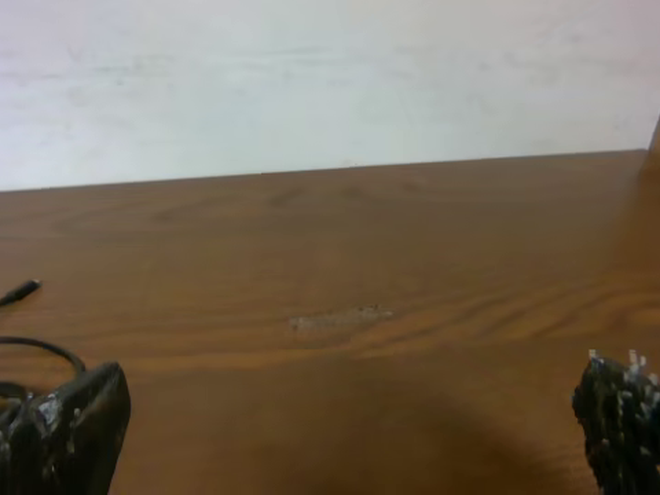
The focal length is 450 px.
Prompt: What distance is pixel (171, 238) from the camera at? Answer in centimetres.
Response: That's 47.3 cm.

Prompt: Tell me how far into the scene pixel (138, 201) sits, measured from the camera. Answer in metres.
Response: Close to 0.548 m.

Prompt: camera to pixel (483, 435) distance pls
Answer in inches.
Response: Roughly 10.4 in from the viewpoint.

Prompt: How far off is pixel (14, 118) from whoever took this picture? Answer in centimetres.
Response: Pixel (14, 118) sits about 54.0 cm away.

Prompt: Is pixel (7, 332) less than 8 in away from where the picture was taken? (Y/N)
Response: N.

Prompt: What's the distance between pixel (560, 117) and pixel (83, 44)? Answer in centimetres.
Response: Roughly 61.3 cm in a straight line.

